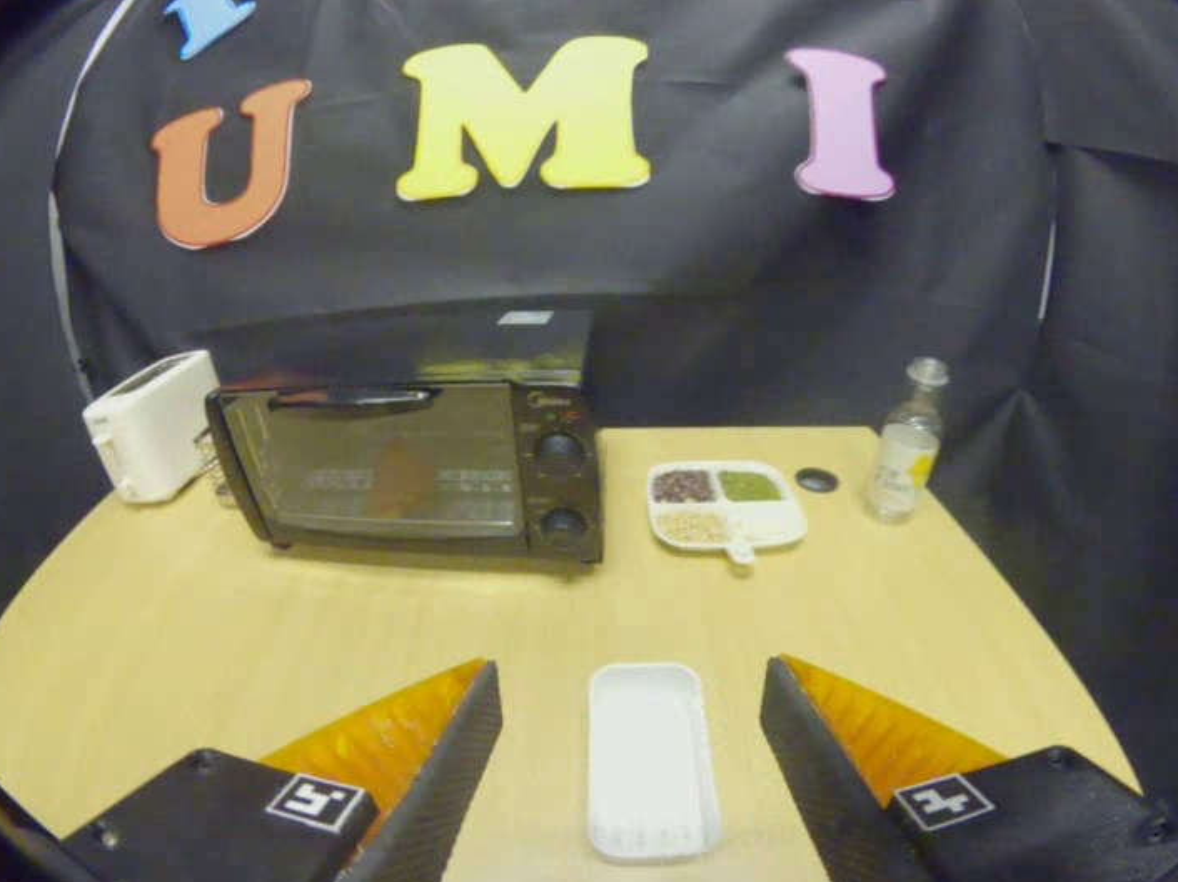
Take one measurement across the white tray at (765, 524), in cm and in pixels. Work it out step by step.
True span ≈ 16.0 cm
Edges: (648, 511), (803, 511)
Span in pixels = 803 - 648 = 155 px
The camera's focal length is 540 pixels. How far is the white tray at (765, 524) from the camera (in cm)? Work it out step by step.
Distance = focal length · true span / span in pixels = 540 · 16.0 / 155 = 55.7 cm
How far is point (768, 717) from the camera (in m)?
0.13
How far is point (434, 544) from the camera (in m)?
0.45
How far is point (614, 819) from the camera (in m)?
0.25
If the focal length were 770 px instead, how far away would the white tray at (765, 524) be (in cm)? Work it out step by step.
Distance = focal length · true span / span in pixels = 770 · 16.0 / 155 = 79.5 cm
